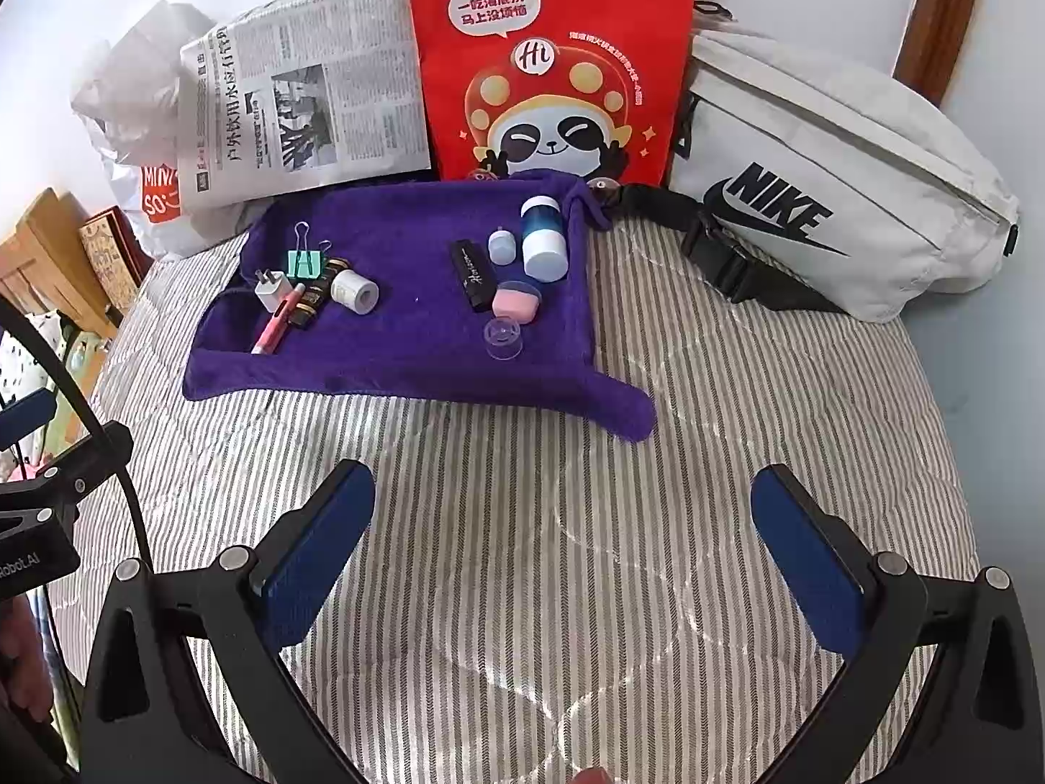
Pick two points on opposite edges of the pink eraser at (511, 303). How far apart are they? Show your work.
True size ≈ 3.4 cm
Edges: (494, 298), (536, 312)
Size in the image = sqrt((536 - 494)^2 + (312 - 298)^2) = 44 px
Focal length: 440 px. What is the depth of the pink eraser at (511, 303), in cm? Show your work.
Distance = focal length * true size / size in the image = 440 * 3.4 / 44 = 34.0 cm
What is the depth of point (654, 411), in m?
0.28
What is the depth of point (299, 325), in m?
0.33
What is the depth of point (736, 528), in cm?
25.1
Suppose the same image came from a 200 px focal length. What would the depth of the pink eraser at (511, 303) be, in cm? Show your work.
Distance = focal length * true size / size in the image = 200 * 3.4 / 44 = 15.5 cm
